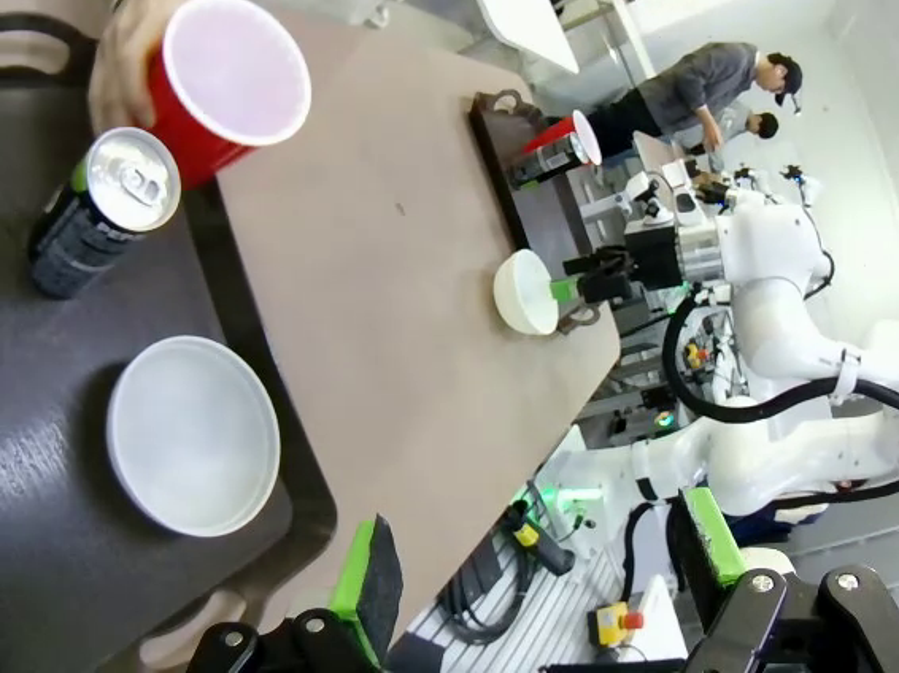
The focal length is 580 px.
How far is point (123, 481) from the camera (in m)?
0.271
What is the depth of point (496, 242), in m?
0.812
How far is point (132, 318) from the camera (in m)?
0.327
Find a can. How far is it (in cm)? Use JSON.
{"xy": [121, 192], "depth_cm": 20.8}
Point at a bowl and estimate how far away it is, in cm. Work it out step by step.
Pixel: (528, 307)
Opposite edges: (514, 255), (534, 333)
Size in pixels = sqrt((534 - 514)^2 + (333 - 255)^2) = 81 px
Actual size: about 10.6 cm
Distance from the camera = focal length * actual size / size in pixels = 580 * 10.6 / 81 = 75.9 cm
